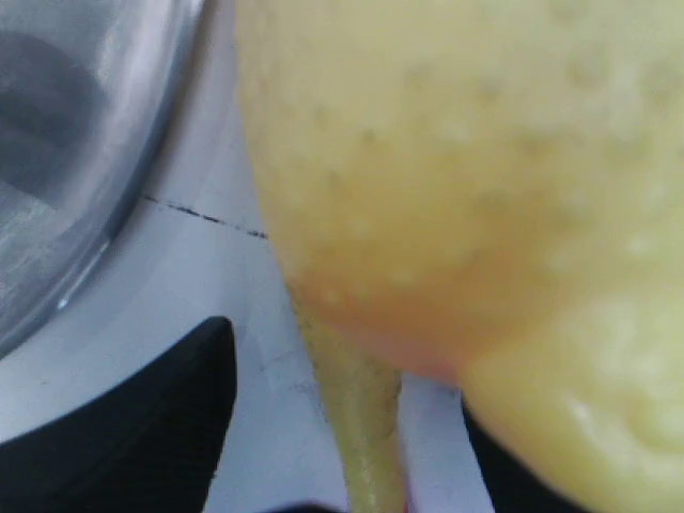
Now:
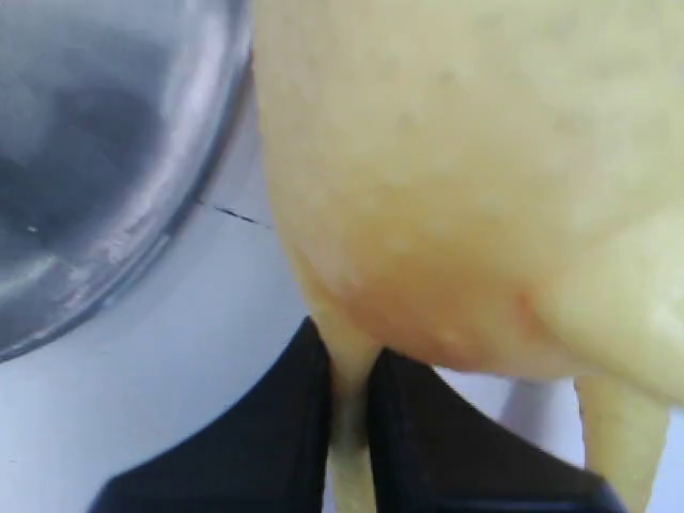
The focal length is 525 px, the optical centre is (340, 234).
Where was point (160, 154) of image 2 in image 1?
[97, 141]
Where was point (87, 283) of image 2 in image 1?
[18, 301]
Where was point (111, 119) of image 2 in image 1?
[34, 98]
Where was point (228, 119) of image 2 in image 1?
[179, 95]
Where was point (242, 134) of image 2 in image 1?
[198, 114]
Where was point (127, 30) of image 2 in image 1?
out of view
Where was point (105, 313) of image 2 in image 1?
[45, 334]
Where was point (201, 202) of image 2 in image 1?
[152, 199]
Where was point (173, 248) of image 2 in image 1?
[122, 256]
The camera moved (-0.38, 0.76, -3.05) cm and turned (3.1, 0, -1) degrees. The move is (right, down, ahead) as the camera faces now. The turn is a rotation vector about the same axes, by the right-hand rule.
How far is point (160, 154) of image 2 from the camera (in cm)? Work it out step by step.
Same point in image 1: (97, 141)
Lens distortion: small
Corrected for the turn = (97, 141) rotated by (-3.1, 0, 1) degrees = (100, 166)
Parallax in x = 100 − 160 = -60 px
Pixels from centre = 100 − 340 = -240 px
Depth = (focal length × move right − pixels from centre × move ahead) ÷ parallax = (525 × (-0.38) − (-240) × (-3.05)) ÷ (-60) = (-199.5 − 732) ÷ (-60) = -931.5 ÷ (-60) = 15.5 cm
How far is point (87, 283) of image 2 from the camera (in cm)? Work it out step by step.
Same point in image 1: (18, 301)
Lens distortion: small
Corrected for the turn = (18, 301) rotated by (-3.1, 0, 1) degrees = (14, 324)
Parallax in x = 14 − 87 = -73 px
Pixels from centre = 14 − 340 = -326 px
Depth = (focal length × move right − pixels from centre × move ahead) ÷ parallax = (525 × (-0.38) − (-326) × (-3.05)) ÷ (-73) = (-199.5 − 994.3) ÷ (-73) = -1193.8 ÷ (-73) = 16.4 cm
